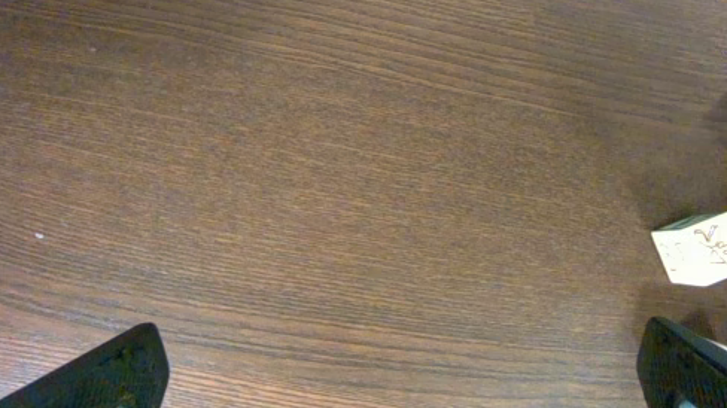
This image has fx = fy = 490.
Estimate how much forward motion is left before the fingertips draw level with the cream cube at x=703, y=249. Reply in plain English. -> The forward offset of the cream cube at x=703, y=249 from the gripper's fingertips along the gripper's pointing direction is 13.3 cm.
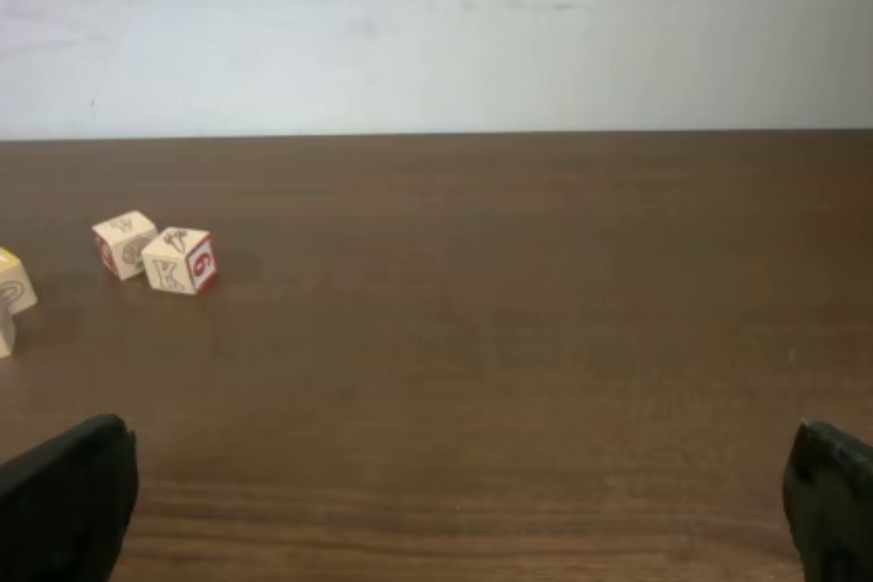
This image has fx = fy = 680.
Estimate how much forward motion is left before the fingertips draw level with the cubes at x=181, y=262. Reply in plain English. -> The forward offset of the cubes at x=181, y=262 from the gripper's fingertips along the gripper's pointing direction is 28.3 cm.
